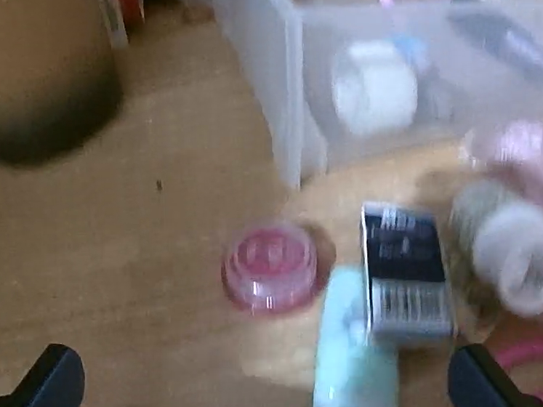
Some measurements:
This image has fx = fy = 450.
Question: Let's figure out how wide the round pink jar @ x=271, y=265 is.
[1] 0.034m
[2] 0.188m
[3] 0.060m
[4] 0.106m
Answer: [1]

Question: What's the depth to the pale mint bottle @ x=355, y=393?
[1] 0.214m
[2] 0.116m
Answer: [2]

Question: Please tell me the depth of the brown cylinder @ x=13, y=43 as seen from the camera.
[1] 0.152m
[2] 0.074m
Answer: [1]

